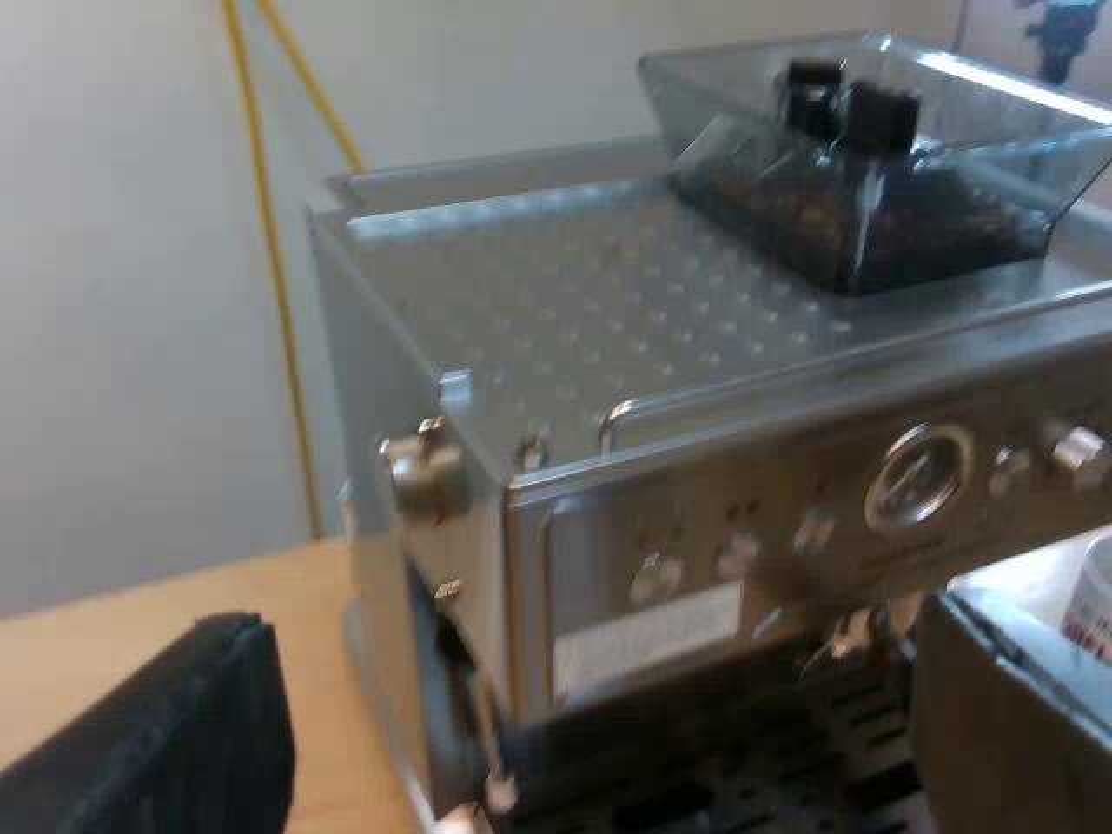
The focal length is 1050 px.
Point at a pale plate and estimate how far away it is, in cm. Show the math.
Position in the image: (647, 655)
Edge pixels: (554, 673), (737, 614)
Apparent size = √((737 − 554)² + (673 − 614)²) = 192 px
Real size ≈ 6.5 cm
Depth = focal length × real size ÷ apparent size = 1050 × 6.5 ÷ 192 = 35.5 cm
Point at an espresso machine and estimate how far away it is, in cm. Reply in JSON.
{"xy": [695, 522], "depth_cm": 31.8}
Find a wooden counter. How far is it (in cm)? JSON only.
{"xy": [174, 600], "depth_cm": 71.7}
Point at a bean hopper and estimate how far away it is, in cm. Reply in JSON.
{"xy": [904, 157], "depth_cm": 35.3}
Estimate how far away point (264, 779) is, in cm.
11.1
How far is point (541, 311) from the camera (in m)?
0.371
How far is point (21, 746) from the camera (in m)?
0.613
